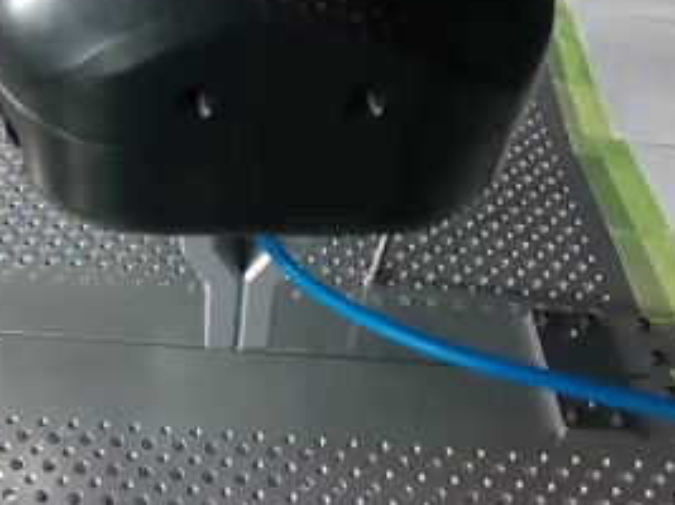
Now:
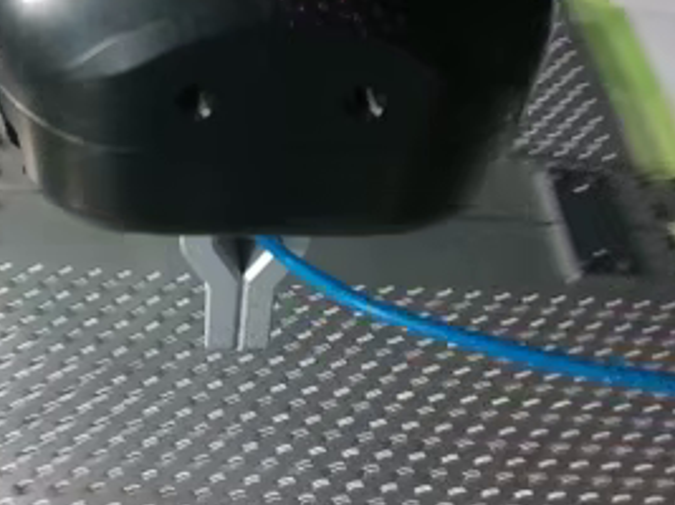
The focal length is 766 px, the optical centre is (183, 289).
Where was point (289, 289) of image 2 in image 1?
[250, 441]
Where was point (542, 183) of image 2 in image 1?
[528, 328]
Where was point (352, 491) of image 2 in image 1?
out of view
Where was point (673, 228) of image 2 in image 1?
[674, 378]
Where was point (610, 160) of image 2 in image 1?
[604, 302]
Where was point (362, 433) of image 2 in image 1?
out of view
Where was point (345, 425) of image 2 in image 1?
out of view
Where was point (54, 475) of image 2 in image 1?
out of view
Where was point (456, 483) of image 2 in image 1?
out of view
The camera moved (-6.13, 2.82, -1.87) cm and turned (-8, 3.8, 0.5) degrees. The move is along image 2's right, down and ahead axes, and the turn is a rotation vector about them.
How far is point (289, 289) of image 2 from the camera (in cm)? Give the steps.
Same point in image 1: (250, 441)
Lens distortion: small
With the camera's turn undone = (250, 441) rotated by (8, -3.8, -0.5) degrees = (199, 331)
Parallax in x = 199 - 289 = -90 px
Pixels from centre = 199 - 183 = 16 px
Depth = (focal length * move right - pixels from centre * move ahead) / parallax = (766 * (-6.13) - 16 * (-1.87)) / (-90) = (-4695.58 - (-29.92)) / (-90) = -4665.66 / (-90) = 51.8 cm
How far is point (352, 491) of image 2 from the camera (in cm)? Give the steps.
Same point in image 1: out of view, so can't triangulate
Depth ~ 44.8 cm
